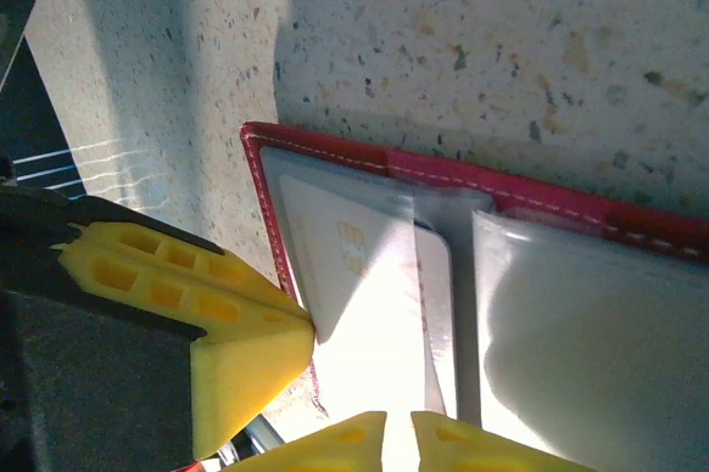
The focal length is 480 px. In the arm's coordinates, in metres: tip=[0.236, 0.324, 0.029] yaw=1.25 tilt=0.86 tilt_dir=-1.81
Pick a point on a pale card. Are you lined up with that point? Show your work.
Pale card: pixel (353, 290)
Spot straight below the gripper: (440, 404)
Gap right in the image: about -0.027 m
Gap up in the image: about 0.016 m
Image right, in the arm's axes = (cos(yaw), sin(yaw)) = (cos(1.25), sin(1.25)) = (0.315, 0.949)
Image up, in the arm's axes = (-sin(yaw), cos(yaw)) = (-0.949, 0.315)
Move = gap right * image right + gap up * image up = -0.027 * (0.315, 0.949) + 0.016 * (-0.949, 0.315) = (-0.024, -0.021) m
Goal = tip + move = (0.236, 0.324) + (-0.024, -0.021) = (0.212, 0.303) m
Length of the move = sqrt((-0.024)^2 + (-0.021)^2) = 0.032 m
Lined up (within 0.02 m)? 0.032 >= 0.02, so no
